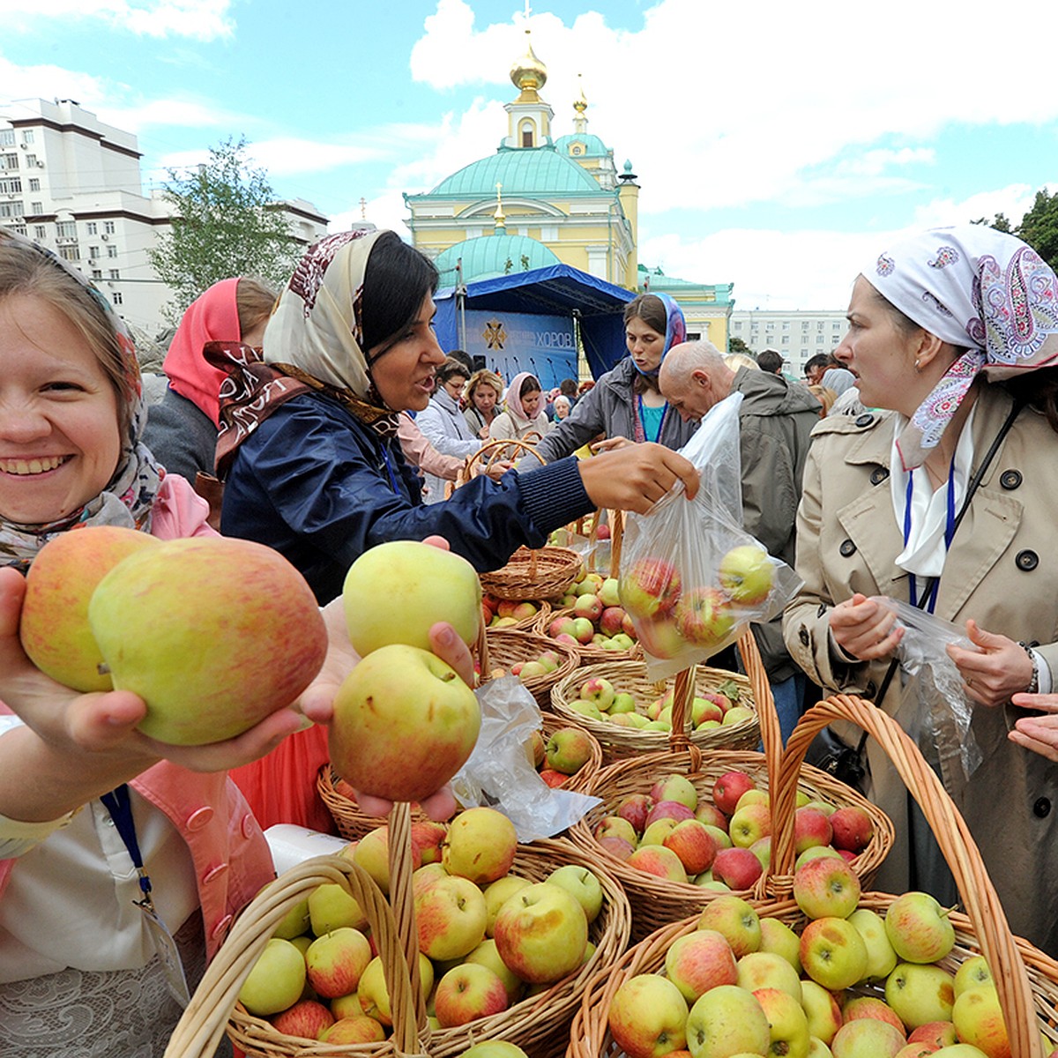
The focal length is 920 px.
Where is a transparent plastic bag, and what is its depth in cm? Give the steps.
Position in the image: (700, 559)
Opposite edges: (677, 671), (732, 393)
Apparent size = √((732 - 677)² + (671 - 393)²) = 283 px
Real size ≈ 38.0 cm
Depth = focal length × real size / apparent size = 920 × 38.0 / 283 = 123.5 cm
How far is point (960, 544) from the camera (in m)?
1.178
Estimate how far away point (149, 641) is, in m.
0.611
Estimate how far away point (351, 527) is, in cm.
109.3
